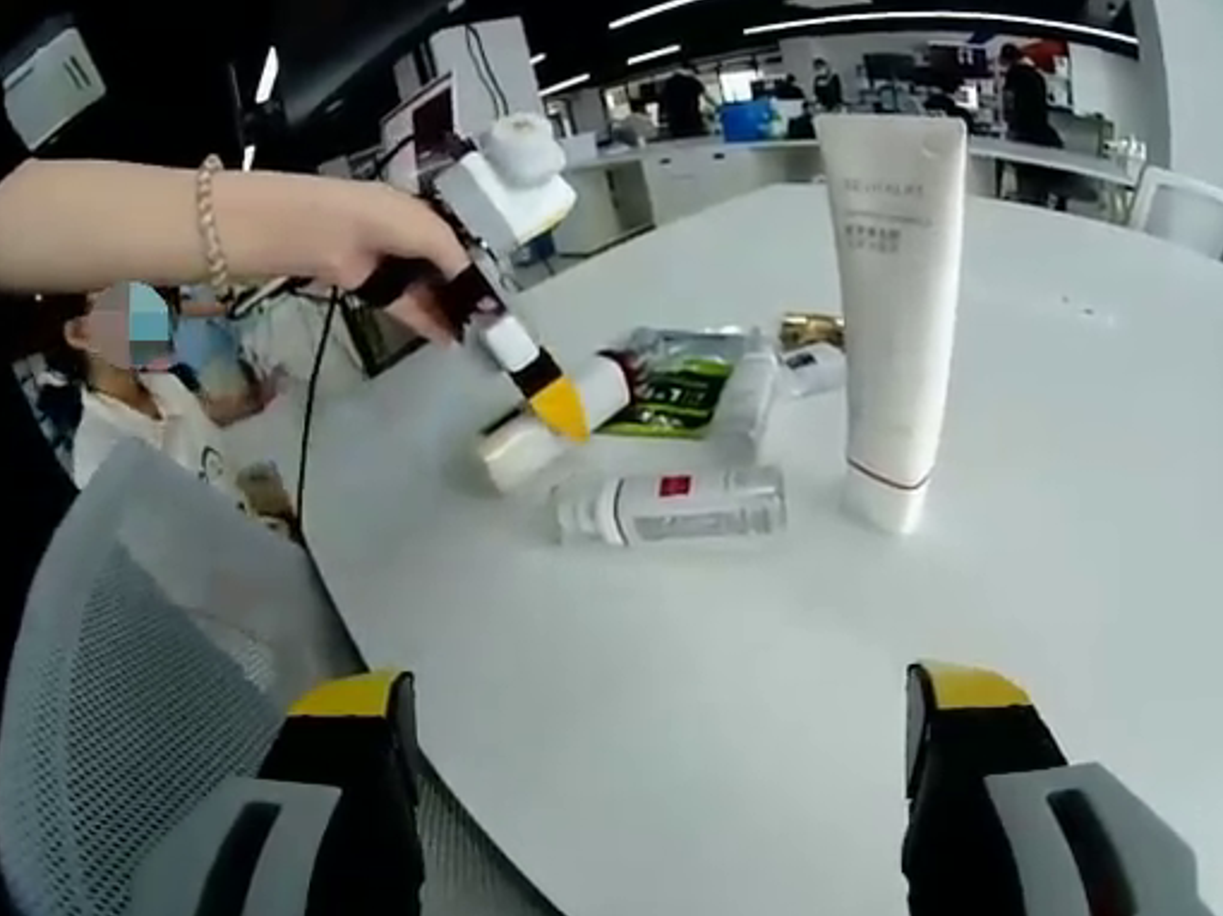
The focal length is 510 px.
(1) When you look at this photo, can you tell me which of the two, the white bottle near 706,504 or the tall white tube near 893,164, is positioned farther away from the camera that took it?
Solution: The white bottle
